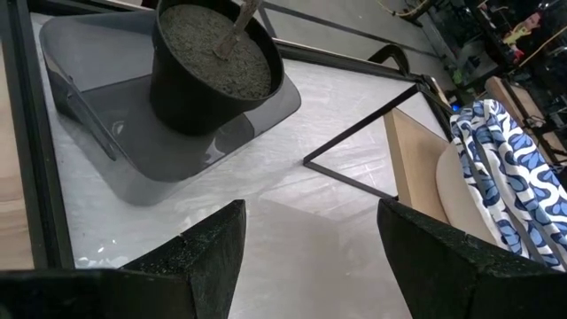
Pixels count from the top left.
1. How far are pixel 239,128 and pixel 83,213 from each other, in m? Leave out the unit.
0.184
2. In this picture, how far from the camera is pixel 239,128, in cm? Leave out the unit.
35.3
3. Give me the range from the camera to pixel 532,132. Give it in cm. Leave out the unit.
151.4
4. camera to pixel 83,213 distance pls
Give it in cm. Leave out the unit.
22.8
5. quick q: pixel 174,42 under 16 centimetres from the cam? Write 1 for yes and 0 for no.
0
